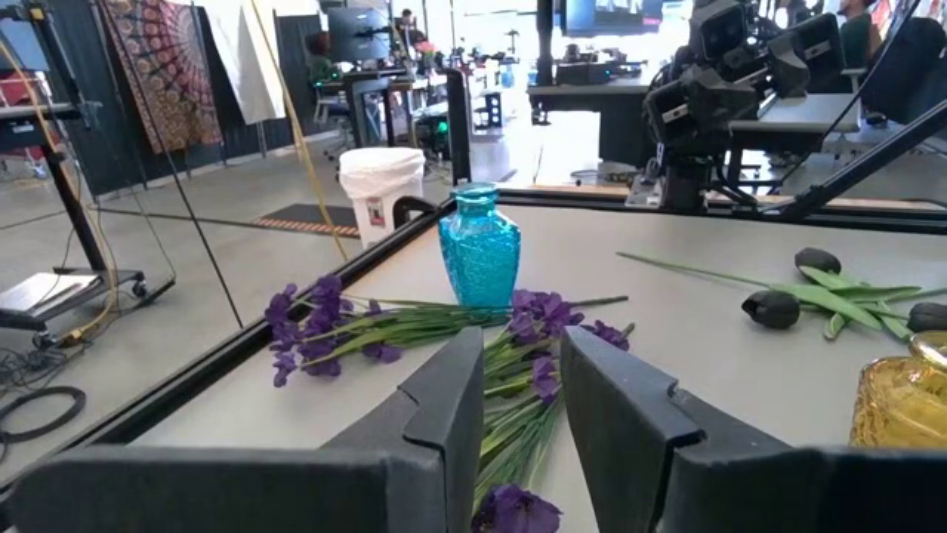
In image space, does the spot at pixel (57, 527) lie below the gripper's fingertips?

Yes.

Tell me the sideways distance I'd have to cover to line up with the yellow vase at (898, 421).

Just about 199 millimeters right.

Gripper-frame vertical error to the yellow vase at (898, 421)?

Move 95 millimeters down.

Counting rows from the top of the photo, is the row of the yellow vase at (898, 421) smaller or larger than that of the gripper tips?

The row number is larger for the yellow vase at (898, 421).

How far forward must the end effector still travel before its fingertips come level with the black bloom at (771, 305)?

Approx. 295 millimeters.

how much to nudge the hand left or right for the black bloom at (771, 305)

My estimate is 253 millimeters right.

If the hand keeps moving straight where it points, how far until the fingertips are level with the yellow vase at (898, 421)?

The yellow vase at (898, 421): 100 millimeters.

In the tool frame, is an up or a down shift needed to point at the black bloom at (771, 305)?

You'd move down.

